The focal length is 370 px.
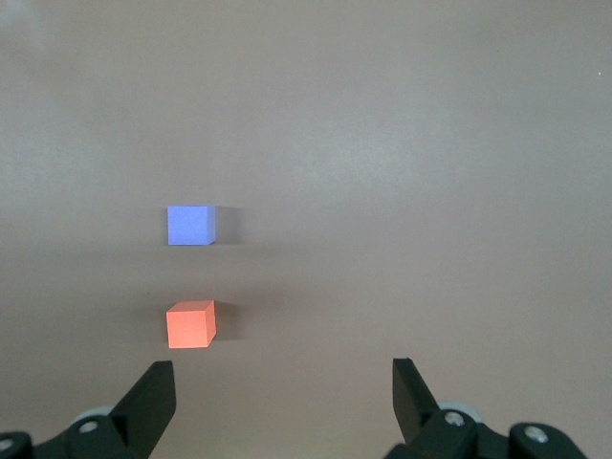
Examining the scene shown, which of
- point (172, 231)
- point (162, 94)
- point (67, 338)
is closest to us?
point (172, 231)

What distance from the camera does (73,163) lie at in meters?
0.610

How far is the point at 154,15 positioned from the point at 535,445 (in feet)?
2.312

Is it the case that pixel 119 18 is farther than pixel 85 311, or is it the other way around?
pixel 85 311

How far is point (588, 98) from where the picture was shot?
0.611 m

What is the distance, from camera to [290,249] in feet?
2.077

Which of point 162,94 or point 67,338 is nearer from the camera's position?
point 162,94

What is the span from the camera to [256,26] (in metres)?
0.591

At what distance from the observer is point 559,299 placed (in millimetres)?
649

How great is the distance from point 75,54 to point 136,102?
4.78 inches

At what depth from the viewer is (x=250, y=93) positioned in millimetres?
603

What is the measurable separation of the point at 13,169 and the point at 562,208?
93.0 cm

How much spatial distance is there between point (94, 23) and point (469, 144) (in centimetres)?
64.2

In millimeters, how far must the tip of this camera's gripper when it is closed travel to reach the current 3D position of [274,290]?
481

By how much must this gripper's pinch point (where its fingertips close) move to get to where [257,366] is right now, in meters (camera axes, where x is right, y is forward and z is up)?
(-0.079, 0.492, -0.181)

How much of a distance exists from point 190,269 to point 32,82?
395 mm

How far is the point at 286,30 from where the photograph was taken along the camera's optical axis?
59.3cm

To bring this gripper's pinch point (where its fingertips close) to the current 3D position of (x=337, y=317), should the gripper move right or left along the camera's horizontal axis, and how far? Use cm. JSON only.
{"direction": "right", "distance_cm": 6.1}

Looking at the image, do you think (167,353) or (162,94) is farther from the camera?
(167,353)

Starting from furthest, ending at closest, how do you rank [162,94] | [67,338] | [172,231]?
[67,338]
[162,94]
[172,231]

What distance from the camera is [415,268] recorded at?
640mm

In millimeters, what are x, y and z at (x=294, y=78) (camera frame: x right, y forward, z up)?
(-23, 601, 248)

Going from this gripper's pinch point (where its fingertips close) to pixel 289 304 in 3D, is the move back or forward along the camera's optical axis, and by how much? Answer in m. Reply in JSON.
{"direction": "forward", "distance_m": 0.480}

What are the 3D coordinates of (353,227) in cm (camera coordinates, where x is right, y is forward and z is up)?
(7.6, 63.1, 0.7)

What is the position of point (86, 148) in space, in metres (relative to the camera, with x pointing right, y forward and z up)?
(-0.368, 0.608, 0.136)

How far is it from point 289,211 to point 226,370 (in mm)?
304

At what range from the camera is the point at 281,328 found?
0.649 m
